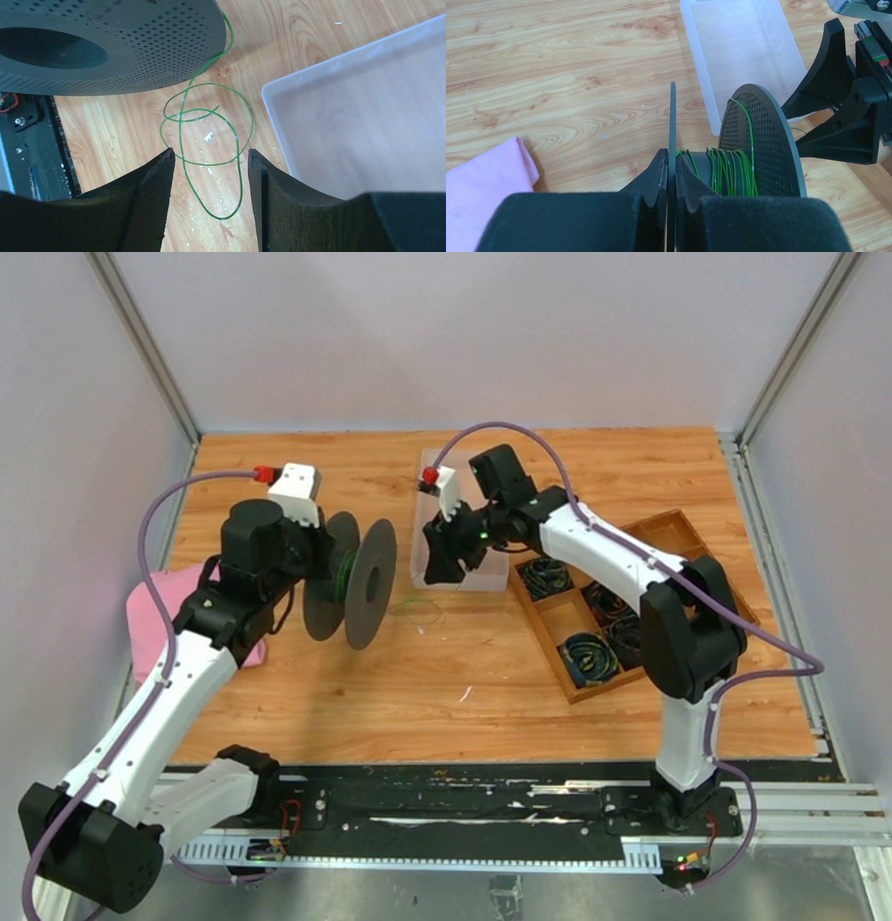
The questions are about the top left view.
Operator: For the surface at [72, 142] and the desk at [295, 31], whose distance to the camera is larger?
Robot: surface at [72, 142]
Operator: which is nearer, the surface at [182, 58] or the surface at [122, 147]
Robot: surface at [182, 58]
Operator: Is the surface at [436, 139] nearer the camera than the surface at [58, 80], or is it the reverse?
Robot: surface at [58, 80]
